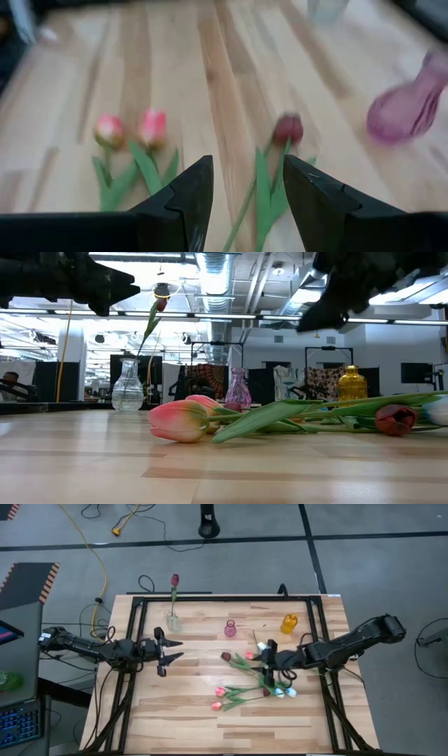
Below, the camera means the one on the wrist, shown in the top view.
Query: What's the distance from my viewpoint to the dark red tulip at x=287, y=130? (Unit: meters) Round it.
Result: 0.28
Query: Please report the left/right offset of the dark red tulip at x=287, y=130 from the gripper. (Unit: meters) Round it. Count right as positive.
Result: 0.06
